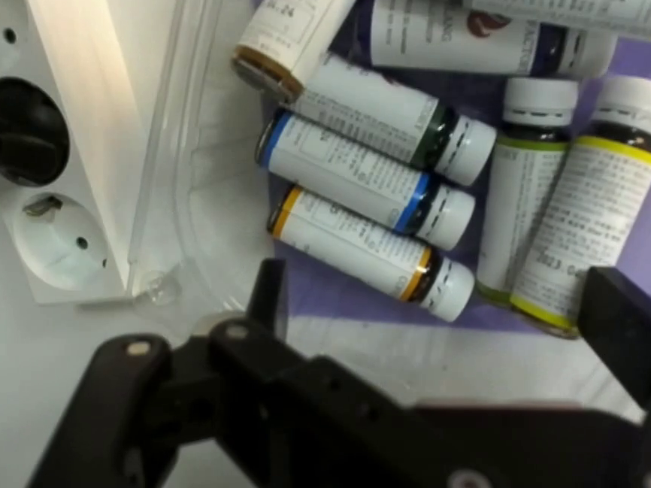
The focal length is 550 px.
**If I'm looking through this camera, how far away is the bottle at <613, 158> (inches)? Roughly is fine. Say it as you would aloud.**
Six inches

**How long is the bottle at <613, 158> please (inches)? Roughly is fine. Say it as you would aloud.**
Three inches

